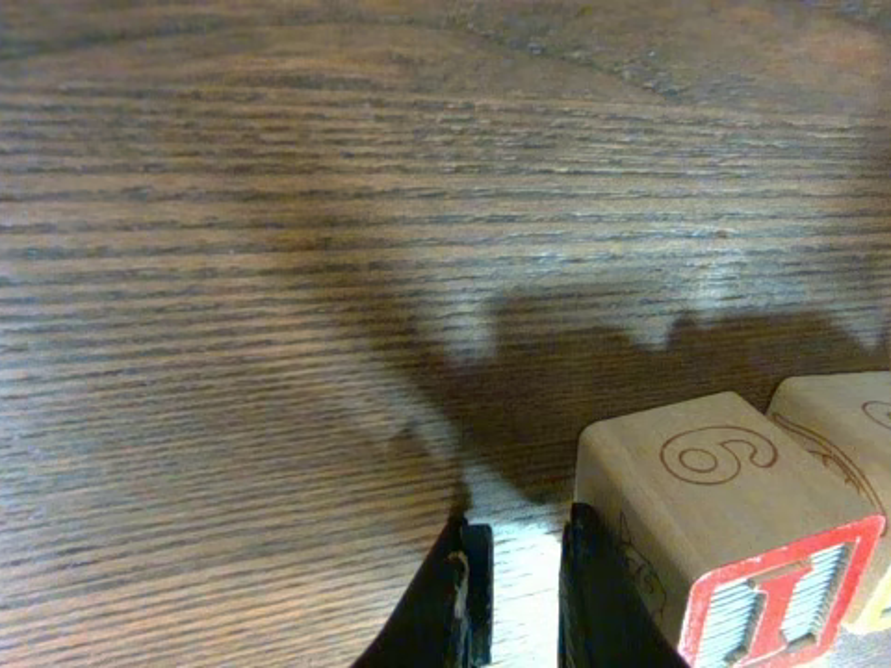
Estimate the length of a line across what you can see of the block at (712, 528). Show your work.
Actual size: about 4.7 cm
Opposite edges: (590, 426), (836, 632)
Size in the image = sqrt((836 - 590)^2 + (632 - 426)^2) = 321 px
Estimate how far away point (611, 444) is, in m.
0.09
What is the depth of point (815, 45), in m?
0.08
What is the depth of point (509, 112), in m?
0.07
